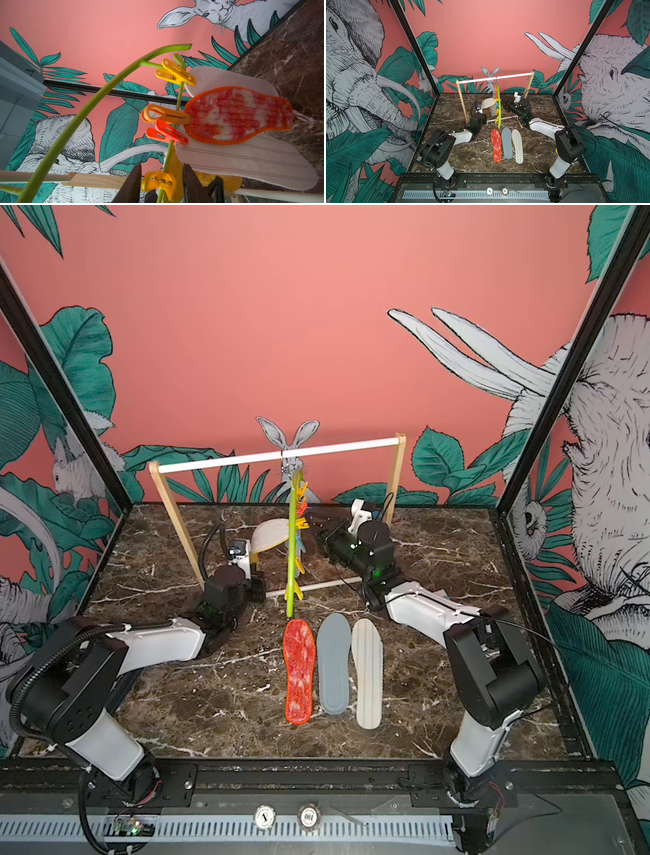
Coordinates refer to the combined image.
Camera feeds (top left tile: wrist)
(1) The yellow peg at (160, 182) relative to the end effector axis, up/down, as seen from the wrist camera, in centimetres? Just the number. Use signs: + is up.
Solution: -2.7
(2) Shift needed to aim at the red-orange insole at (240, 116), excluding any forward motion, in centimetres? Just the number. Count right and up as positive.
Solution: (+11.1, +0.3)
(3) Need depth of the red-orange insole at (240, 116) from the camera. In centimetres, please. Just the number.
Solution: 15.9
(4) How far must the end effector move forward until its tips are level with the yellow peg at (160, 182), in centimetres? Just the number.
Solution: 0.6
